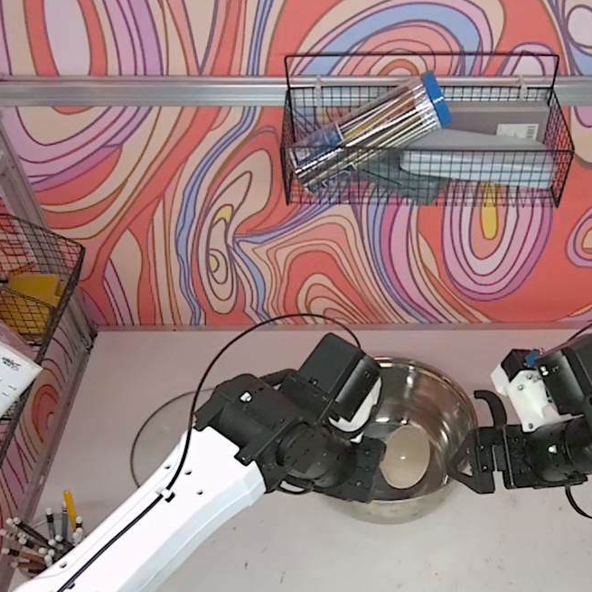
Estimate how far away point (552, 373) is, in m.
0.60
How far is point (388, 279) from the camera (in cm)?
118.9
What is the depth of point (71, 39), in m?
0.87
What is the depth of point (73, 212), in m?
1.06
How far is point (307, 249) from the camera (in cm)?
113.3
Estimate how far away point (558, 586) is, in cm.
92.1
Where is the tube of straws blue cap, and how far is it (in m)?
(418, 109), 0.788 m
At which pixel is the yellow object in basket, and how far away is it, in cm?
(27, 299), 79.2 cm
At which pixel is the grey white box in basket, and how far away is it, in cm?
(503, 142), 90.0 cm
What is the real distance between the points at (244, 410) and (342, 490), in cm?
18.5
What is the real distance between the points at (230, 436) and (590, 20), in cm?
75.7
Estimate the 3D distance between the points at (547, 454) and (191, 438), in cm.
34.2
